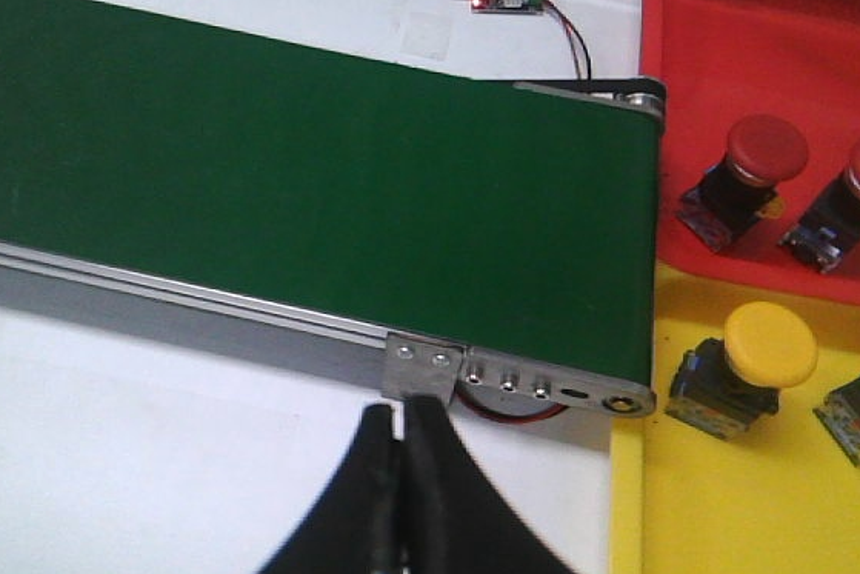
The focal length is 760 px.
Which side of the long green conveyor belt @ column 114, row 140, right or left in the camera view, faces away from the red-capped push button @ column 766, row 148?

left

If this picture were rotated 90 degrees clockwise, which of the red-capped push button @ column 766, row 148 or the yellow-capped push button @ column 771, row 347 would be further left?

the yellow-capped push button

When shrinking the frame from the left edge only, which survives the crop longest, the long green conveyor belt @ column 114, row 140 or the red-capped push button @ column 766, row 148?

the red-capped push button

